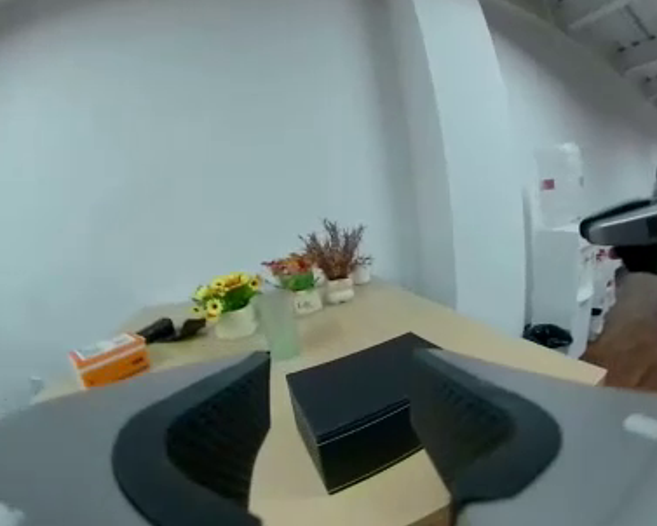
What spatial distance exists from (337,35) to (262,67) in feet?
1.459

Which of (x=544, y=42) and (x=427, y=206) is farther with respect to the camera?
(x=544, y=42)

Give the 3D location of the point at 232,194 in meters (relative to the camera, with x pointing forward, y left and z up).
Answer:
(1.063, 0.412, 0.288)

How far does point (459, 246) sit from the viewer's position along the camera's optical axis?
1.077 meters

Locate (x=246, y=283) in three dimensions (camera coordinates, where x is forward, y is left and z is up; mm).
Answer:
(676, 214, -54)

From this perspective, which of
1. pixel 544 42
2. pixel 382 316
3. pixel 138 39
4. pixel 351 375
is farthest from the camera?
pixel 544 42

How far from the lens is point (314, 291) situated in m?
0.818

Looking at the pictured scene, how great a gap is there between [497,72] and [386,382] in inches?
63.49

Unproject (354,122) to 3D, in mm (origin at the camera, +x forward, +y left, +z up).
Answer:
(1147, -122, 675)

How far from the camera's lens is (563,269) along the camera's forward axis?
45.64 inches

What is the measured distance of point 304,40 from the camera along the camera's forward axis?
1.024 metres

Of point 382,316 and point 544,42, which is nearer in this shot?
point 382,316

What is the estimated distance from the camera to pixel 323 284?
874 millimetres

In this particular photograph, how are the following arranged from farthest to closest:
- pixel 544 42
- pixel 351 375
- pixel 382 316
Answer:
pixel 544 42, pixel 382 316, pixel 351 375

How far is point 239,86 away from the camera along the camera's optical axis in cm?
99.4

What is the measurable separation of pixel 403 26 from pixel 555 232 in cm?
140.3

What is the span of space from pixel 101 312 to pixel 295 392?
1.178 metres

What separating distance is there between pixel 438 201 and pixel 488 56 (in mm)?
909

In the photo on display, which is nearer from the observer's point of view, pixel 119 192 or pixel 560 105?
pixel 119 192

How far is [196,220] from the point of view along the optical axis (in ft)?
3.416

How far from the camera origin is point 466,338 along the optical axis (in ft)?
1.727

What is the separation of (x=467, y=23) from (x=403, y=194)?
1058 millimetres

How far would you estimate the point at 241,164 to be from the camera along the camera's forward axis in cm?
105.4
